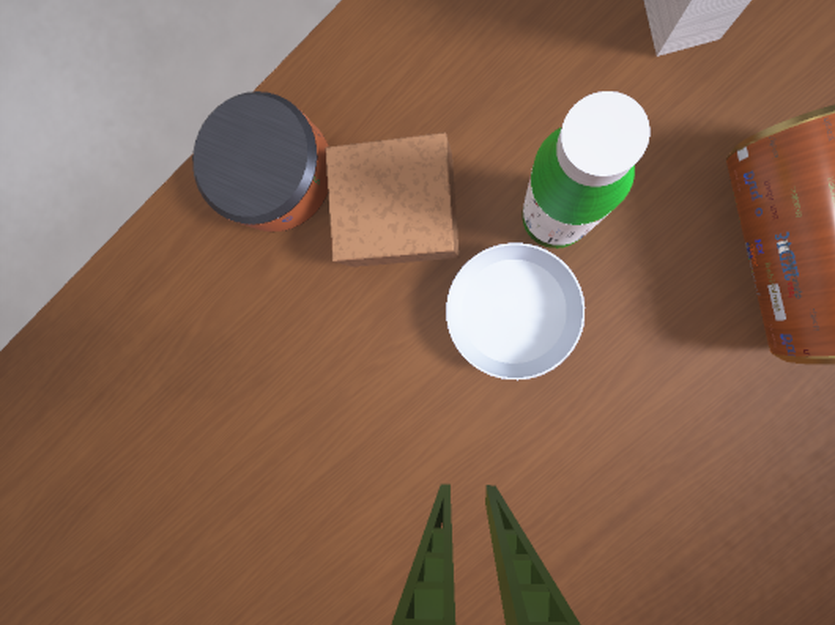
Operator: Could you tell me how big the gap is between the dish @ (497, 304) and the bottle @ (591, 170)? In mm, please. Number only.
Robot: 5
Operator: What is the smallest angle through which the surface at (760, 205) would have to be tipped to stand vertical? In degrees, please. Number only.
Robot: 16
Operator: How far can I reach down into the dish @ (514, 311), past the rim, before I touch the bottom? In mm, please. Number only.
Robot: 19
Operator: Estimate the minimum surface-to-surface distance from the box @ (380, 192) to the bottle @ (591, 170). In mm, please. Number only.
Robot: 43
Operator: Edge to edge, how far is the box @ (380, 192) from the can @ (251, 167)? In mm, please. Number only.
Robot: 8
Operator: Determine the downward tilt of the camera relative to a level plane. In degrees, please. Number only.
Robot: 79
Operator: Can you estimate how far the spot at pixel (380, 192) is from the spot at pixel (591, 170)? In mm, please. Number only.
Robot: 140
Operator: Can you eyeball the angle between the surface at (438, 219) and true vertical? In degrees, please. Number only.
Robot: 90
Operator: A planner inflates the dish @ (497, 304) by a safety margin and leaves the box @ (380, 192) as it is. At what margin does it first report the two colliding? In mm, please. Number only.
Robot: 9
